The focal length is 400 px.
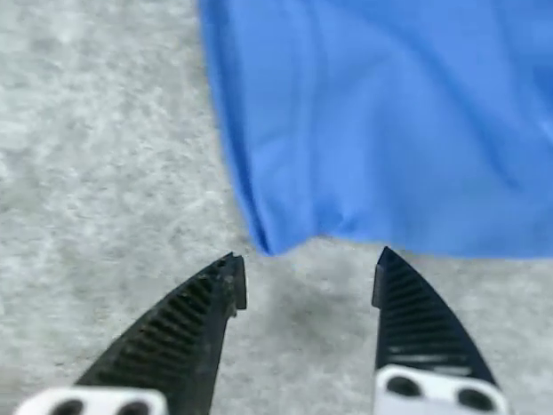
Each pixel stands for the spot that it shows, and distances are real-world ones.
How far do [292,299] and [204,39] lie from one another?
10.0 cm

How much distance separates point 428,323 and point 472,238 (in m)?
0.07

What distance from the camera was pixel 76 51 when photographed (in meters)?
0.12

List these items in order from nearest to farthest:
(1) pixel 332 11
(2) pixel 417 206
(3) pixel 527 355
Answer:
1. (1) pixel 332 11
2. (2) pixel 417 206
3. (3) pixel 527 355

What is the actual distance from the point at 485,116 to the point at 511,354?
0.11m

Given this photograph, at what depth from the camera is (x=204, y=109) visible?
0.407ft

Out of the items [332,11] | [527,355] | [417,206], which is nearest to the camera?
[332,11]

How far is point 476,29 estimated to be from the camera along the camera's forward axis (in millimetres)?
117

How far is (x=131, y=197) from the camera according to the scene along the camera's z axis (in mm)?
137

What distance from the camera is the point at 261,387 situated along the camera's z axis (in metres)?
0.18

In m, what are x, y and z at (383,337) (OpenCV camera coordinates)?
(0.024, 0.029, 0.091)

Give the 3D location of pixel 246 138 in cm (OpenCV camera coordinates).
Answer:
(-0.9, -2.2, 12.7)

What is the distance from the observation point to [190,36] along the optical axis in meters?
0.12

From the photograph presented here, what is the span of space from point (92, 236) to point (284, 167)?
74 mm

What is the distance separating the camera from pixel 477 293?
0.531ft

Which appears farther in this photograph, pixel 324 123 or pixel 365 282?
pixel 365 282

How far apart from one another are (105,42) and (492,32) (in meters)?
0.11

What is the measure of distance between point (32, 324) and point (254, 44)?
0.14 meters

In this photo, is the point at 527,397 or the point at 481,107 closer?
the point at 481,107

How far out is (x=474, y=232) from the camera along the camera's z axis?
147mm

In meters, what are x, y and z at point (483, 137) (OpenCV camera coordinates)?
(0.066, -0.023, 0.130)

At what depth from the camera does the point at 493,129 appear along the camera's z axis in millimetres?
129

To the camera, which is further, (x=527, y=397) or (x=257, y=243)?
(x=527, y=397)
